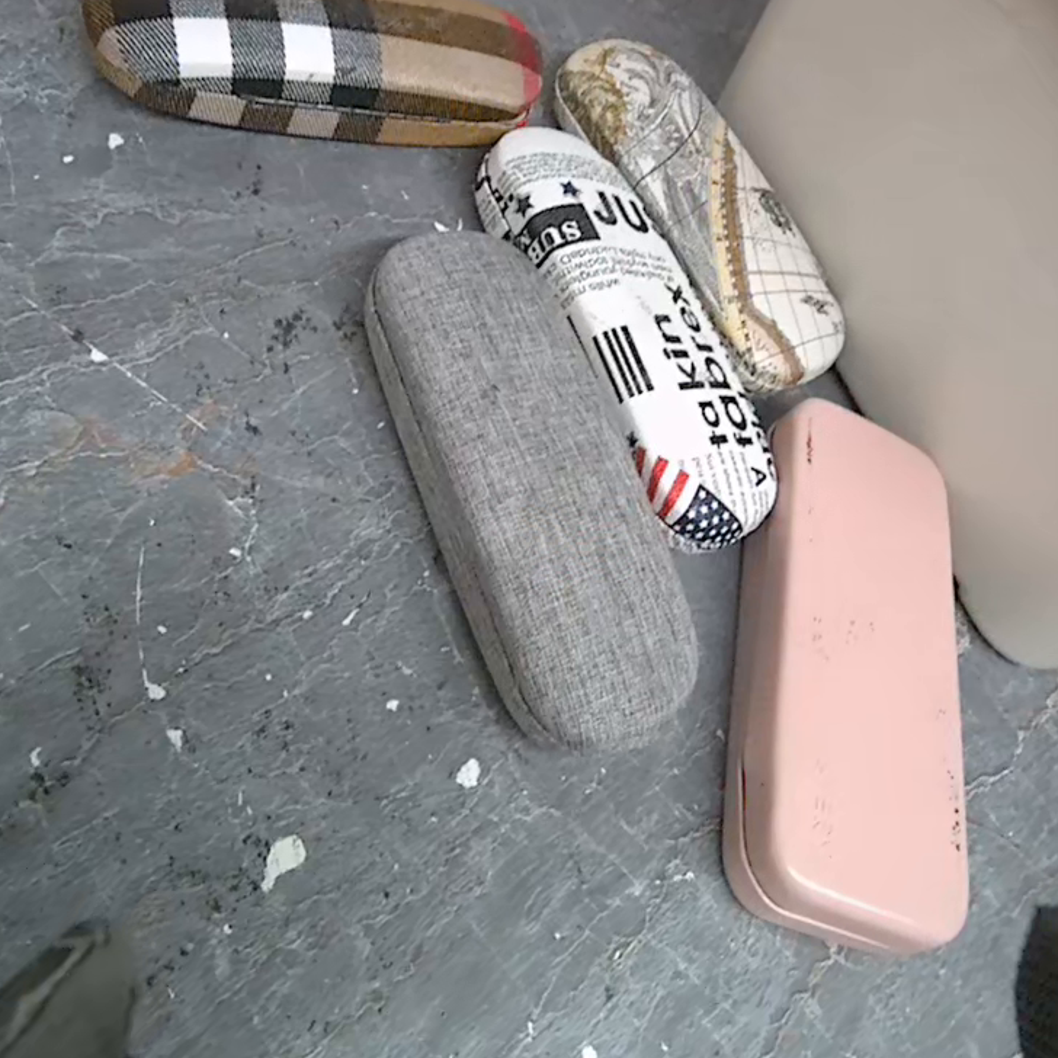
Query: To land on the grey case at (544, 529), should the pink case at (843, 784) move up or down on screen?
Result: up
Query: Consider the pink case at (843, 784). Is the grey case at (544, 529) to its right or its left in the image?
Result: left
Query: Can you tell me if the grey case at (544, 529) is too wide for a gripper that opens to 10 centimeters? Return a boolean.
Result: false
